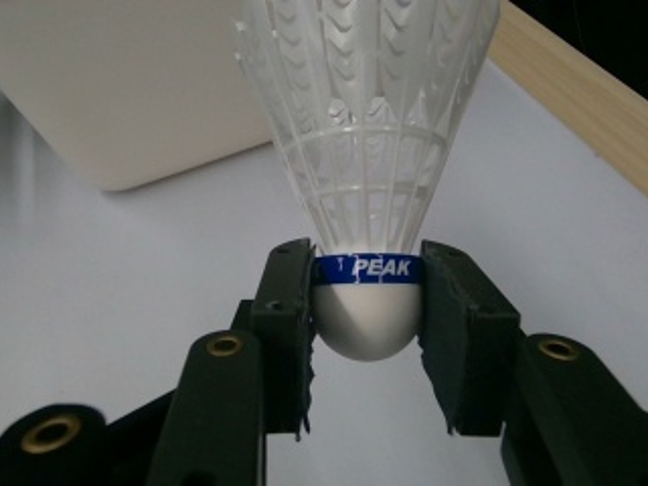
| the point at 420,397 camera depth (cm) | 22.1 |
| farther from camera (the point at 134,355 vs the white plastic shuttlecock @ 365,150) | point at 134,355 |
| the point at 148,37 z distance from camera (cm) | 23.4 |
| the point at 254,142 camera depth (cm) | 32.4 |
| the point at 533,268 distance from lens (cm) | 26.0 |
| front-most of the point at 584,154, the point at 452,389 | point at 452,389 |
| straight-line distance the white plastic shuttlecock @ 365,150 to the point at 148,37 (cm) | 21.0 |
